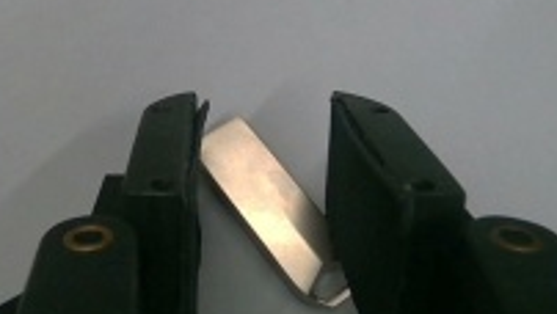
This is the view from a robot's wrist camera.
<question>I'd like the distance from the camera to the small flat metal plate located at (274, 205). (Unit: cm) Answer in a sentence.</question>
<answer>From the lens, the small flat metal plate located at (274, 205) is about 11.1 cm away.</answer>
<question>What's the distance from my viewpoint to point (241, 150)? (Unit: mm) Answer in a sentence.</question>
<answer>In this image, the depth of point (241, 150) is roughly 115 mm.</answer>
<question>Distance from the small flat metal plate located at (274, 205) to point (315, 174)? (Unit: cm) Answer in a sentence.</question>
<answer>The real-world distance between point (315, 174) and the small flat metal plate located at (274, 205) is approximately 1.2 cm.</answer>
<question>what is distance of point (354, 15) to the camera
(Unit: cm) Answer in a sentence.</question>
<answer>The distance between the lens and point (354, 15) is 13.6 cm.</answer>
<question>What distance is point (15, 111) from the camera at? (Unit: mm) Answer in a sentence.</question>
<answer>Point (15, 111) lies at roughly 112 mm from the camera.</answer>
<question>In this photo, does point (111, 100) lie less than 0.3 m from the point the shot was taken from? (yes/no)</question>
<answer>Yes.</answer>
